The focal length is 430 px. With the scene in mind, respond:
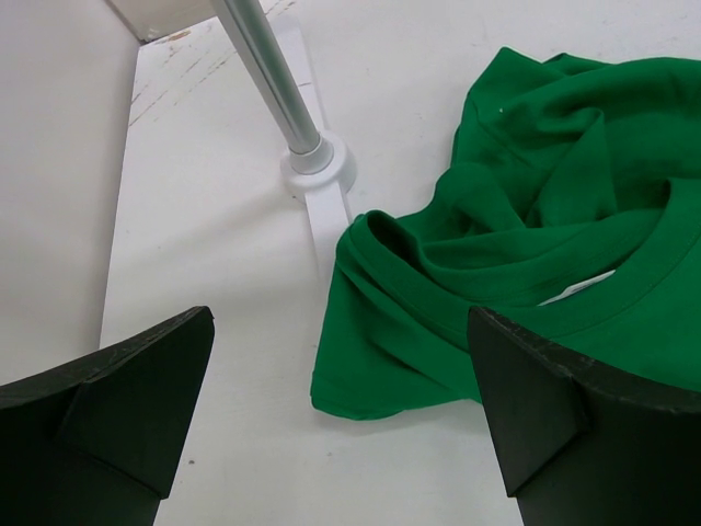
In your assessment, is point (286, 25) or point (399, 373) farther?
point (286, 25)

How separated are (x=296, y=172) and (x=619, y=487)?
293 mm

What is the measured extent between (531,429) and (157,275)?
1.159ft

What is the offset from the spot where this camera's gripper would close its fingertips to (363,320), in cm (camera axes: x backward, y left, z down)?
(-10.2, -1.1, 1.4)

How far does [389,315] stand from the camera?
24.3 cm

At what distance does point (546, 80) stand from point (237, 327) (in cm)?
28.2

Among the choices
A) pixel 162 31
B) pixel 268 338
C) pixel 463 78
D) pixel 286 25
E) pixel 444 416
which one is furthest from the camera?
pixel 162 31

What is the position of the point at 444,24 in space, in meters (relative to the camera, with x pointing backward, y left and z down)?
(-0.392, -0.083, -0.225)

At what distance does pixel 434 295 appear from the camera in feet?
0.768

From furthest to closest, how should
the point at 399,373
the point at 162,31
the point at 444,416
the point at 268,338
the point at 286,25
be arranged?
the point at 162,31 → the point at 286,25 → the point at 268,338 → the point at 444,416 → the point at 399,373

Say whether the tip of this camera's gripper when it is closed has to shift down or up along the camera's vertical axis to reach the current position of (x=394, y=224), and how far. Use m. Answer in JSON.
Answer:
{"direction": "up", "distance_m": 0.041}

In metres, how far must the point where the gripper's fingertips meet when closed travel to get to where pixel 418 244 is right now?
0.096

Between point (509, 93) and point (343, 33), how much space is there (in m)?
0.212

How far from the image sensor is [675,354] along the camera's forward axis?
207mm

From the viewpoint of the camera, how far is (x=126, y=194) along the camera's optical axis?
0.429 metres

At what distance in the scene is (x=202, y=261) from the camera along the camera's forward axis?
36.9 cm

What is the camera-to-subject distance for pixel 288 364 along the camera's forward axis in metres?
0.310

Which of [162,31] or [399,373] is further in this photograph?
[162,31]

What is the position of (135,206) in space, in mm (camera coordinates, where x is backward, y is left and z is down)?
(-419, 215, -62)

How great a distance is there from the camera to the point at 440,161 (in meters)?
0.338

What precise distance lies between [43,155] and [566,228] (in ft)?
1.377

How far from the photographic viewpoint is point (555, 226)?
0.788 feet

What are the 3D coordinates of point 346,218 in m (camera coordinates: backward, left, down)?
(-0.320, 0.005, -0.038)

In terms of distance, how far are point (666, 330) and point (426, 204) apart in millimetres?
173

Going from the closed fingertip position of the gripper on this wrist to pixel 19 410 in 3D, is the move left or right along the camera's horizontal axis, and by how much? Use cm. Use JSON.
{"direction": "left", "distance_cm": 4.6}

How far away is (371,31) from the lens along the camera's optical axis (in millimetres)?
415

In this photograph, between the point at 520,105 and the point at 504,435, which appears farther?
the point at 520,105
